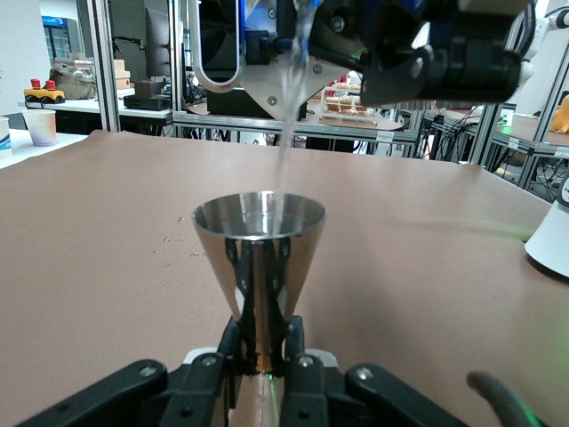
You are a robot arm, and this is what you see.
How long is the cup at [40, 120], measured along its longest visible side? Use mm. No need to be exact. Format: JSON
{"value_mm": 93}
Depth of the cup at [40, 120] from the viewer? Use mm. No need to be exact. Format: JSON
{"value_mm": 896}
